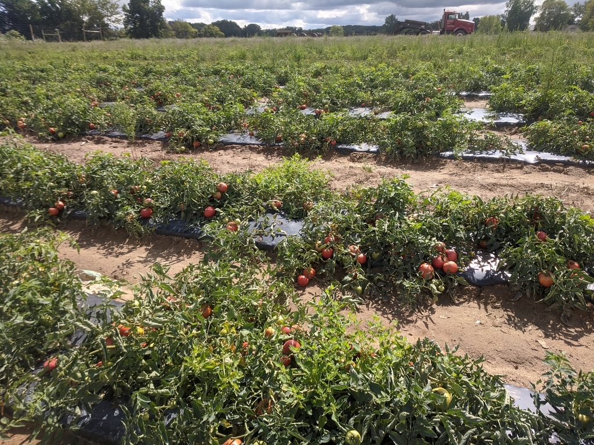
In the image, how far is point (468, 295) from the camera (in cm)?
295

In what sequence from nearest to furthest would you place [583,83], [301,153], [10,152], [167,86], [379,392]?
1. [379,392]
2. [10,152]
3. [301,153]
4. [583,83]
5. [167,86]

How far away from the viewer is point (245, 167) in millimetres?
5320

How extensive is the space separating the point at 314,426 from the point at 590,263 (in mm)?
2705

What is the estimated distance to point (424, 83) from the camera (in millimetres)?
7633

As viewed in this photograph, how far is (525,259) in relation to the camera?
2.75 metres

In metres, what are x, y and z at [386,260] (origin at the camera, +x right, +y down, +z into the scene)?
(0.80, 0.34, 3.06)

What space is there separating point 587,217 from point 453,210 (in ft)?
3.27

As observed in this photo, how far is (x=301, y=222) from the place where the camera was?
3648mm

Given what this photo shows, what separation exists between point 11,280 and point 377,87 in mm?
8222

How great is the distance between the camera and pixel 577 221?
2830mm

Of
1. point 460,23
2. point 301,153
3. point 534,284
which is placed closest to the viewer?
point 534,284

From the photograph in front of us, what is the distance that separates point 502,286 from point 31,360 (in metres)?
3.46

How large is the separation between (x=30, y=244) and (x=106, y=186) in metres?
1.66

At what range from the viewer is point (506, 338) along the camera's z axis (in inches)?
99.9

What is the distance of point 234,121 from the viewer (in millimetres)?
6703

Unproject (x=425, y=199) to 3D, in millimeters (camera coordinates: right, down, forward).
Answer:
(1233, -225, 3301)

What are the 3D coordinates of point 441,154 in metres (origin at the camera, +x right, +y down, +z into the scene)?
(2.25, -1.06, 5.35)

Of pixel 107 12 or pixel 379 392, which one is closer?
pixel 379 392

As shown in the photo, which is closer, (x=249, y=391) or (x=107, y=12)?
(x=249, y=391)

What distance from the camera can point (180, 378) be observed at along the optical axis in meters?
1.76

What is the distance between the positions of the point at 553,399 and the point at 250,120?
598 cm

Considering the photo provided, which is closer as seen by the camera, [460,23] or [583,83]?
[583,83]
